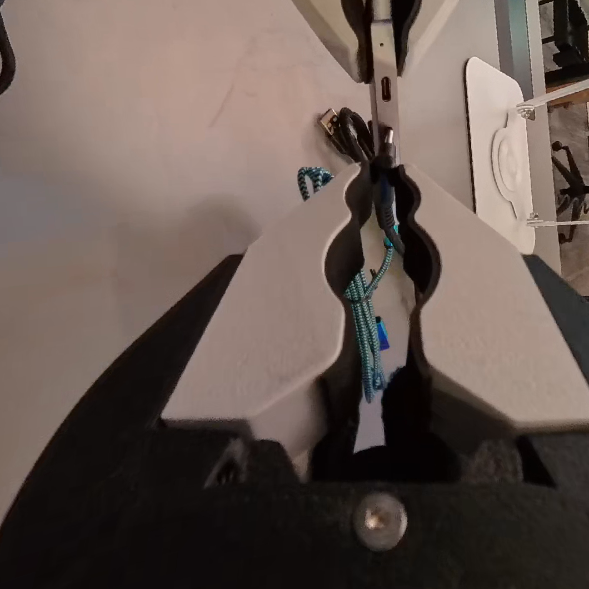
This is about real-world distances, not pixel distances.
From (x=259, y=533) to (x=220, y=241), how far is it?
0.19 meters

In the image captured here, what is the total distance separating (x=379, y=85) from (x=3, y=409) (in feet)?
0.56

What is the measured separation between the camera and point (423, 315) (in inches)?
3.10

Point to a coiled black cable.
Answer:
[347,133]

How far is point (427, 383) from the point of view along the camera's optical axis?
71 mm

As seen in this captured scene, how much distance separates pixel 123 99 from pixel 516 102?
1.574 ft

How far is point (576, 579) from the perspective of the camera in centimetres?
4.6

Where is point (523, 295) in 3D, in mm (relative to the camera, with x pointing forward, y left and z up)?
(79, -43, 0)

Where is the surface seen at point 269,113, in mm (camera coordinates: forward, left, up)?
(251, 13, 105)

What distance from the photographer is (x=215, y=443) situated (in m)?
0.07

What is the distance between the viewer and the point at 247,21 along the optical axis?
0.24 meters

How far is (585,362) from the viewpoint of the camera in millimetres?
67

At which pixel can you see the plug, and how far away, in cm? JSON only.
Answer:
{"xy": [388, 142], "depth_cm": 13.1}

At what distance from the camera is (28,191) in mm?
184

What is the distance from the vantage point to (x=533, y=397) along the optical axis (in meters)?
0.07

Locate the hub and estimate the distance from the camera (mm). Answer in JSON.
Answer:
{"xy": [385, 84], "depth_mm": 126}
